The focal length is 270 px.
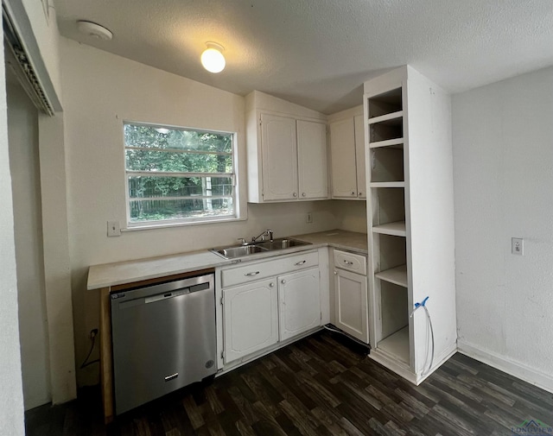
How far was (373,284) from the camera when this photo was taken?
2.36m

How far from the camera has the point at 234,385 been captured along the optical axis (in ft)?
6.88

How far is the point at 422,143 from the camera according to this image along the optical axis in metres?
2.09

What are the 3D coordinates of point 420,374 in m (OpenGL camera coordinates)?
(1.10, -1.19, -2.08)

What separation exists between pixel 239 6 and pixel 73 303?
2.36m

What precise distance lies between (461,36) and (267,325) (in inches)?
97.7

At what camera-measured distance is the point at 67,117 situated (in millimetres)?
2041

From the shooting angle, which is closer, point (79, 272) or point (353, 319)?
point (79, 272)

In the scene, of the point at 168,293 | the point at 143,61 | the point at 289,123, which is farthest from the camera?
the point at 289,123

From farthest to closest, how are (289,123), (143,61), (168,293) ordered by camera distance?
1. (289,123)
2. (143,61)
3. (168,293)

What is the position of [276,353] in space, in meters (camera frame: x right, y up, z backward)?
(0.00, -1.24, -2.49)

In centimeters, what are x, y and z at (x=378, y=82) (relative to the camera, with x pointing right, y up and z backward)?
(82, 109, -219)

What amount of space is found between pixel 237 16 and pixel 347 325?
2.65 m

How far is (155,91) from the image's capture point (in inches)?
93.3

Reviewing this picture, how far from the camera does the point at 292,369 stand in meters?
2.24

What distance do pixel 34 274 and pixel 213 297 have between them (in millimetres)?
1272

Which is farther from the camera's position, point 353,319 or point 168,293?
point 353,319

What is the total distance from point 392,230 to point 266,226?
1.37 meters

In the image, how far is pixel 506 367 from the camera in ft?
7.02

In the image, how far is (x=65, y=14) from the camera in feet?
5.71

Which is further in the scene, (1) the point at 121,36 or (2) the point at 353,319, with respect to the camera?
(2) the point at 353,319

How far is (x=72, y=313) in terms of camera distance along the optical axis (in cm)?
201

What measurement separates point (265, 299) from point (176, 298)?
2.58ft
